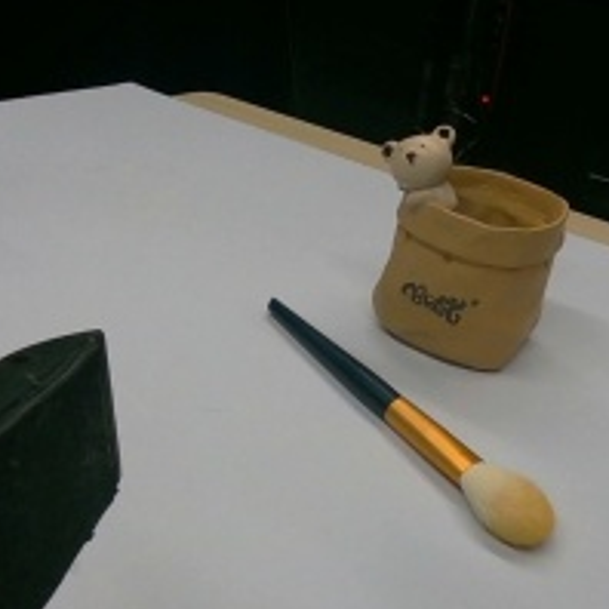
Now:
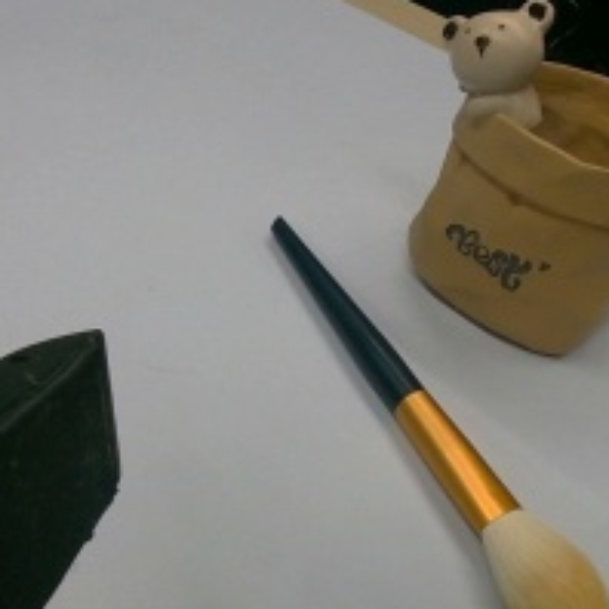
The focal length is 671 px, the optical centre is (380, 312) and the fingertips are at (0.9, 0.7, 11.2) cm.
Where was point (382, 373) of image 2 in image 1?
[370, 391]
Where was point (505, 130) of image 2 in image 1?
[434, 212]
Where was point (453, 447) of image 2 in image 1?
[430, 430]
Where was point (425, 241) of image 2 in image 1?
[387, 300]
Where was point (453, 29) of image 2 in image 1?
[390, 149]
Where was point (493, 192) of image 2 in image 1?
[432, 255]
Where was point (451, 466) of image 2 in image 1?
[430, 442]
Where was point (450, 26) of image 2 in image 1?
[387, 148]
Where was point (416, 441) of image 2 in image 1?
[401, 431]
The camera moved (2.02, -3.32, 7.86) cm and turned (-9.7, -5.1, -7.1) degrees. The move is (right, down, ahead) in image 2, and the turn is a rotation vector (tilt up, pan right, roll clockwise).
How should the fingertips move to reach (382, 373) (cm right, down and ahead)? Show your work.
In image 1: (370, 391)
Lens distortion: small
Corrected for the turn = (370, 391) rotated by (9.7, 5.1, 7.1) degrees = (427, 279)
Shift in y = 279 - 373 = -94 px
Pixels from centre = 279 - 312 = -33 px
Depth = (focal length * move down - pixels from centre * move ahead) / shift = (671 * (-3.32) - (-33) * 7.86) / (-94) = (-2227.72 - (-259.38)) / (-94) = -1968.34 / (-94) = 20.9 cm
Right of the camera = (x - centre x) * depth / focal length = (382 - 380) * 20.9 / 671 = 0.1 cm
Down from the camera = (y - centre y) * depth / focal length = (373 - 312) * 20.9 / 671 = 1.9 cm
From the fingertips = (right, down, depth) - fingertips = (0.1, 1.9, 20.9) - (0.9, 0.7, 11.2) = (-0.8, 1.2, 9.7) cm
Is that point where the fingertips would close? no
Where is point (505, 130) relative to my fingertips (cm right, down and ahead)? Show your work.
In image 1: (434, 212)
Lens distortion: small
Corrected for the turn = (434, 212) rotated by (9.7, 5.1, 7.1) degrees = (518, 102)
Shift in y = 102 - 130 = -28 px
Pixels from centre = 102 - 312 = -210 px
Depth = (focal length * move down - pixels from centre * move ahead) / shift = (671 * (-3.32) - (-210) * 7.86) / (-28) = (-2227.72 - (-1650.6)) / (-28) = -577.12 / (-28) = 20.6 cm
Right of the camera = (x - centre x) * depth / focal length = (505 - 380) * 20.6 / 671 = 3.8 cm
Down from the camera = (y - centre y) * depth / focal length = (130 - 312) * 20.6 / 671 = -5.6 cm
From the fingertips = (right, down, depth) - fingertips = (3.8, -5.6, 20.6) - (0.9, 0.7, 11.2) = (2.9, -6.3, 9.4) cm
Is that point where the fingertips would close? no
